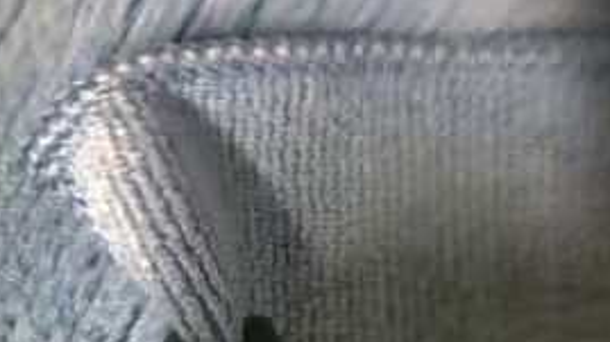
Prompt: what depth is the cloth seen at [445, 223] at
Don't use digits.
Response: eleven centimetres

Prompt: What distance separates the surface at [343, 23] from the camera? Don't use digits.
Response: ten centimetres

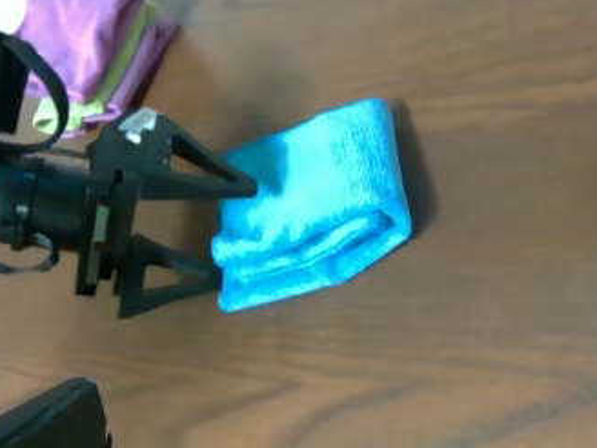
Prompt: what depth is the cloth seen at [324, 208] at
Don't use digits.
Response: thirty-eight centimetres

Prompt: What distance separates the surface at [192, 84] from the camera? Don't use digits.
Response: sixty-three centimetres

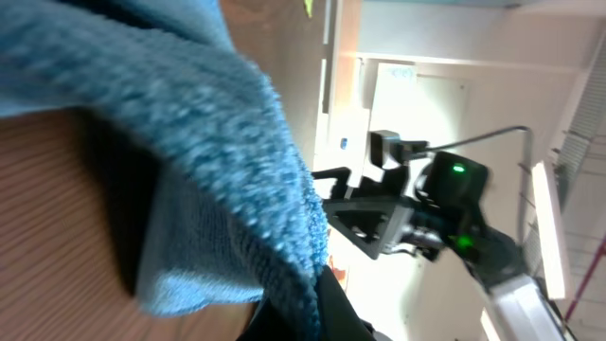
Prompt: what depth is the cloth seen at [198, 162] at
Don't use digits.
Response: nine centimetres

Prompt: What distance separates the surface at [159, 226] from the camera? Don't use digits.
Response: seventeen centimetres

